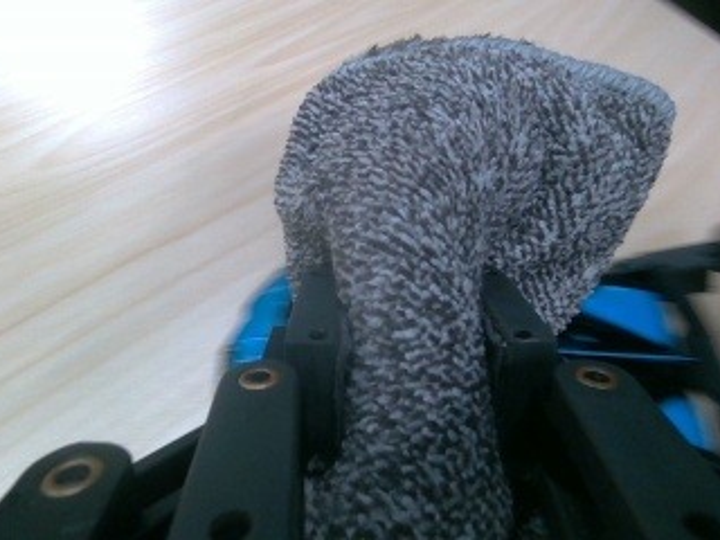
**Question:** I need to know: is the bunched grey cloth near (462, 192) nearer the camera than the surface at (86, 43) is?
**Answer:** Yes

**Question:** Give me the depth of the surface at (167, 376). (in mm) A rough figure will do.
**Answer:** From where the picture was taken, the surface at (167, 376) is about 146 millimeters away.

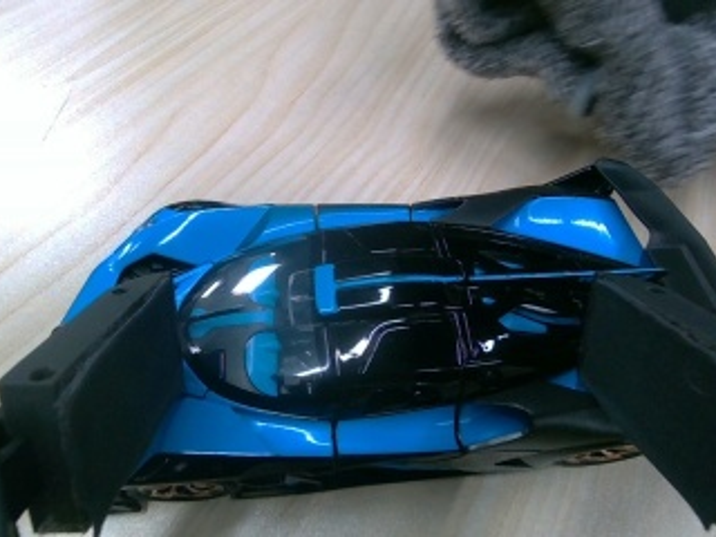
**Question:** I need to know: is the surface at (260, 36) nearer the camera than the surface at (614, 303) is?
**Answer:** No

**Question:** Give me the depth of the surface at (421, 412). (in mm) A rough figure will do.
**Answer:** From where the picture was taken, the surface at (421, 412) is about 97 millimeters away.

